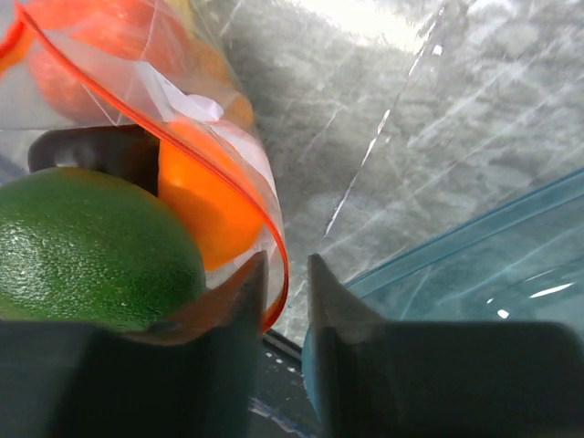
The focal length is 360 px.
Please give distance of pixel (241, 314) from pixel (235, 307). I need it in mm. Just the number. 5
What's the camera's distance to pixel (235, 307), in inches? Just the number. 3.5
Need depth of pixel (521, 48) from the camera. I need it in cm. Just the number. 20.3
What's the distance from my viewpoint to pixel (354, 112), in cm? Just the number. 24.5
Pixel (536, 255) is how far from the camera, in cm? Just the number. 23.2
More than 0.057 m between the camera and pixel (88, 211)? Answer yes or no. yes
